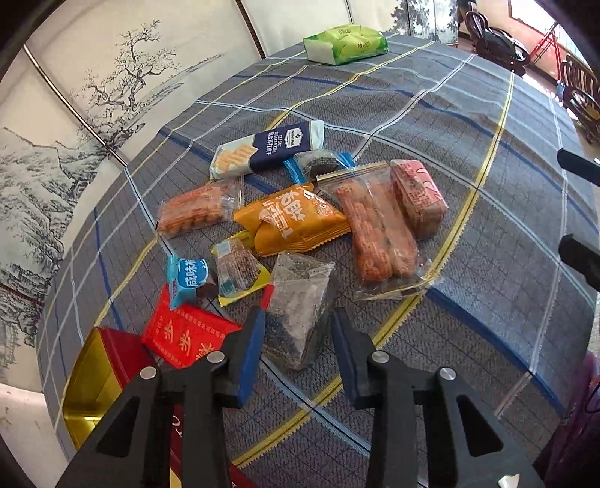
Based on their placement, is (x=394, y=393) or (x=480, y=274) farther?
(x=480, y=274)

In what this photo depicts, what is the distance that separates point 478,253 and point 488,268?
0.046 ft

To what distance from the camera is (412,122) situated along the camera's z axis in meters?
0.197

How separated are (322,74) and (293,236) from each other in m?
0.319

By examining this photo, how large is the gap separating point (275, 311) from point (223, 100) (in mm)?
401

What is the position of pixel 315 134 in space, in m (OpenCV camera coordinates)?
(0.016, -0.117, 0.201)

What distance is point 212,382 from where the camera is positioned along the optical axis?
63mm

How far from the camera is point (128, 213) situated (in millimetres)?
267

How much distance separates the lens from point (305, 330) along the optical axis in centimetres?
12.0

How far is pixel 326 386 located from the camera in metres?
0.127

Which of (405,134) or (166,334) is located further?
(405,134)

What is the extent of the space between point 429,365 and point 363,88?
1.066 feet

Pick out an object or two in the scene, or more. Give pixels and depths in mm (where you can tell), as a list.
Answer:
- navy-and-white biscuit packet [268,148]: 205 mm
- green packet [345,43]
- pink packet [418,197]: 128 mm
- small blue packet [186,279]: 150 mm
- orange packet [293,222]: 145 mm
- red packet [184,338]: 150 mm

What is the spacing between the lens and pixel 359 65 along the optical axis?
28.4cm

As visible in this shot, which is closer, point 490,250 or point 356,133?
point 490,250

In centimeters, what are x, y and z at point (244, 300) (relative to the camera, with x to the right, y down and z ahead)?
(-4.0, 3.3, 16.5)

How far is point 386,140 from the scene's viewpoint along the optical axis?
0.632ft

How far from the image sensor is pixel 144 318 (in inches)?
7.19
